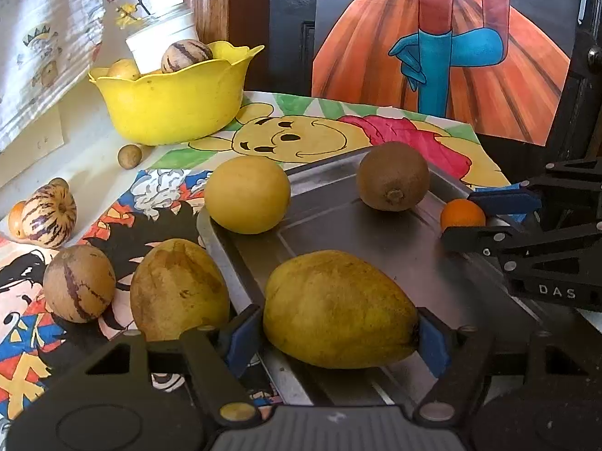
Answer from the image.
To crop away whatever lies beyond the orange at x=462, y=214, on the side opposite the striped melon, which edge of the image would you trim, right or left?
Answer:
Right.
From the camera's view, which side of the large yellow-green fruit at x=339, y=308 should I push, right or left, to slide it away from the orange at x=462, y=214?
Answer:
Right.
Rebuilding this photo as paper cutout layers, should the orange at x=462, y=214 be placed behind the large yellow-green fruit at x=339, y=308?
Answer:
Yes.
Which vertical edge of the picture, left or right, is furthest from the white cup?
Answer:
Right.
